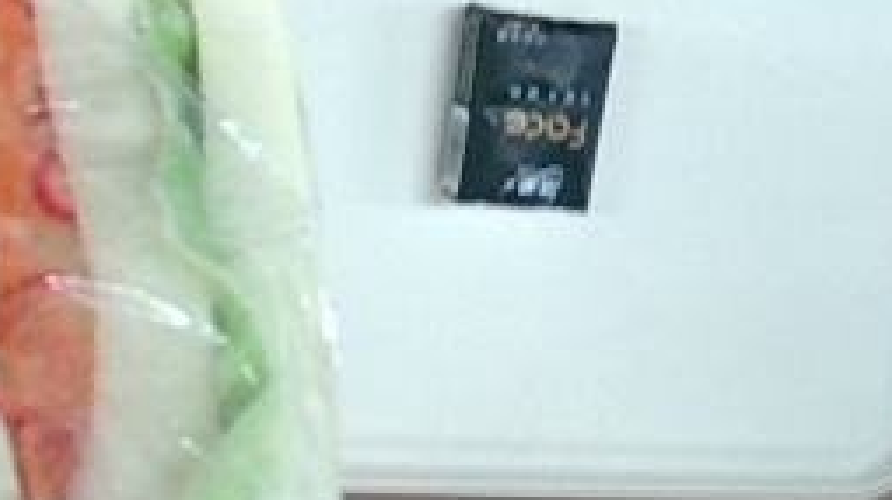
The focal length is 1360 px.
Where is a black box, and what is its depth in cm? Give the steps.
Position in the image: (536, 103)
Edges: (511, 207), (540, 20)
Apparent size = sqrt((540 - 511)**2 + (207 - 20)**2) = 189 px
Real size ~ 6.9 cm
Depth = focal length * real size / apparent size = 1360 * 6.9 / 189 = 49.7 cm
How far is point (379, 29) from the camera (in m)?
0.51
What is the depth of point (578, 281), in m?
0.55
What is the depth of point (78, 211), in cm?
11.9
